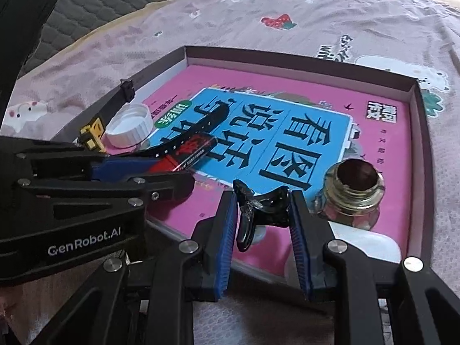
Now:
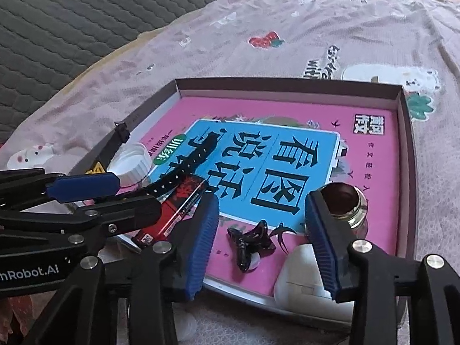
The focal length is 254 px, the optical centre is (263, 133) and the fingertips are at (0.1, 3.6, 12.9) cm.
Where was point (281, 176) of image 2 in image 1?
[292, 151]
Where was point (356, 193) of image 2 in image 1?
[375, 173]
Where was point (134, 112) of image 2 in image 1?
[138, 74]
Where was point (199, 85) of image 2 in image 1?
[208, 55]
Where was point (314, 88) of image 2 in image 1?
[327, 69]
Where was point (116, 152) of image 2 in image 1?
[117, 111]
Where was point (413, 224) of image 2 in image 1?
[430, 210]
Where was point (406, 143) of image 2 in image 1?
[420, 133]
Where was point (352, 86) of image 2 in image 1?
[366, 73]
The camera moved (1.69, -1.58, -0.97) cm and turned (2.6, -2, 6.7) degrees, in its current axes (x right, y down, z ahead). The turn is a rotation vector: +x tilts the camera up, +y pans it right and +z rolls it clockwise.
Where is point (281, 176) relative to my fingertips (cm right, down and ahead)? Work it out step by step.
Match in image 1: (292, 151)
Lens distortion: small
Without the rotation = (292, 151) rotated by (-2.6, 2, -6.7) degrees = (304, 159)
Parallax in x = 304 - 281 = 23 px
Pixels from centre = 304 - 263 = 41 px
Depth = (focal length * move right - pixels from centre * move ahead) / parallax = (254 * 1.69 - 41 * (-0.97)) / 23 = (429.26 - (-39.77)) / 23 = 469.03 / 23 = 20.4 cm
Right of the camera = (x - centre x) * depth / focal length = (281 - 263) * 20.4 / 254 = 1.4 cm
Down from the camera = (y - centre y) * depth / focal length = (176 - 133) * 20.4 / 254 = 3.5 cm
Offset = (right, down, depth) - fingertips = (1.4, 3.5, 20.4) - (0.1, 3.6, 12.9) = (1.3, -0.1, 7.5) cm
Is that point where the fingertips would close? no
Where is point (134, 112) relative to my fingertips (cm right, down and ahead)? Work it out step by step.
Match in image 1: (138, 74)
Lens distortion: too large to triangulate
Estimated depth: about 29.3 cm
Right of the camera: about -16.4 cm
Down from the camera: about -2.6 cm
Offset = (right, down, depth) - fingertips = (-16.4, -2.6, 29.3) - (0.1, 3.6, 12.9) = (-16.5, -6.2, 16.4) cm
Is that point where the fingertips would close? no
